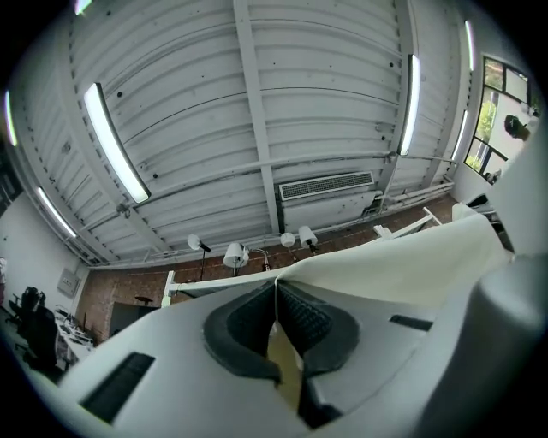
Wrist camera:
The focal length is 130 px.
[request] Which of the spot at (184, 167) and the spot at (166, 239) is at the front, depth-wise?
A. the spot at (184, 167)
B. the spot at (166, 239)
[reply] A. the spot at (184, 167)
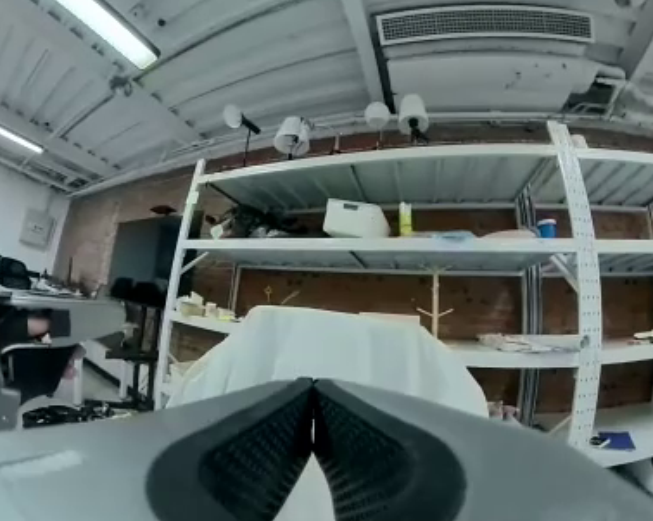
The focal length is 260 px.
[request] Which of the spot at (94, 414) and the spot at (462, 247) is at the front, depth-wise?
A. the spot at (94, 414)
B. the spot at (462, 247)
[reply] B. the spot at (462, 247)
